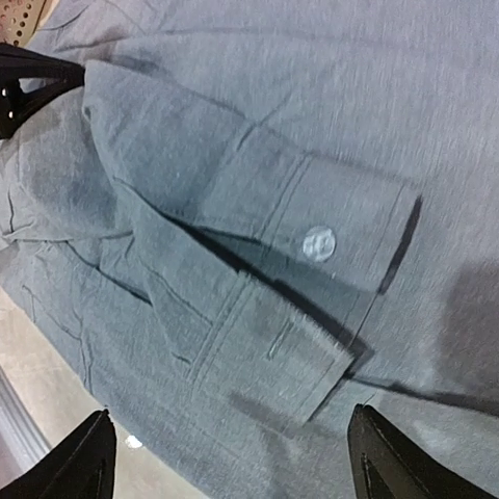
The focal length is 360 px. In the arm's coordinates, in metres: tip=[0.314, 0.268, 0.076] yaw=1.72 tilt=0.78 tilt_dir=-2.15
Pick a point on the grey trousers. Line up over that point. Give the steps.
Grey trousers: pixel (206, 208)
Spot straight below the gripper: (309, 380)
Error right in the image ~ -0.047 m
Error up in the image ~ 0.075 m
Image right, in the arm's axes = (cos(yaw), sin(yaw)) = (cos(1.72), sin(1.72)) = (-0.149, 0.989)
Image up, in the arm's axes = (-sin(yaw), cos(yaw)) = (-0.989, -0.149)
Move = error right * image right + error up * image up = -0.047 * (-0.149, 0.989) + 0.075 * (-0.989, -0.149) = (-0.067, -0.058) m
Target = tip + move = (0.314, 0.268) + (-0.067, -0.058) = (0.247, 0.210) m
Distance to move = sqrt((-0.067)**2 + (-0.058)**2) = 0.089 m
Already lined up (within 0.02 m)? 0.089 >= 0.02, so no
